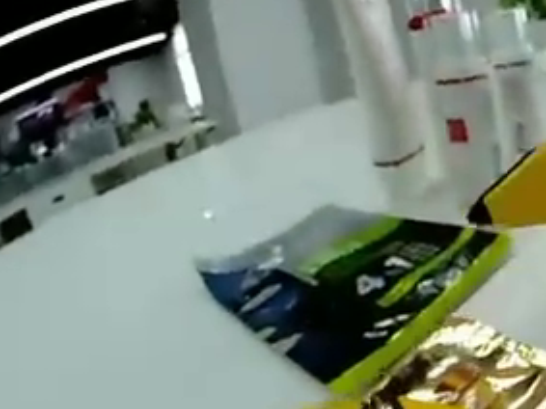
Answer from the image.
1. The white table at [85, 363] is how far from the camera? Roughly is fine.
~8 inches
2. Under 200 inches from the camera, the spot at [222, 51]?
yes
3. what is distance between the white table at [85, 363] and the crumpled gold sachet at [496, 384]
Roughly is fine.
~8 inches
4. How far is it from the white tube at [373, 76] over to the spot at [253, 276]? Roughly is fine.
~6 inches
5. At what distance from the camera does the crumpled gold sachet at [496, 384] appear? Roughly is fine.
~4 inches
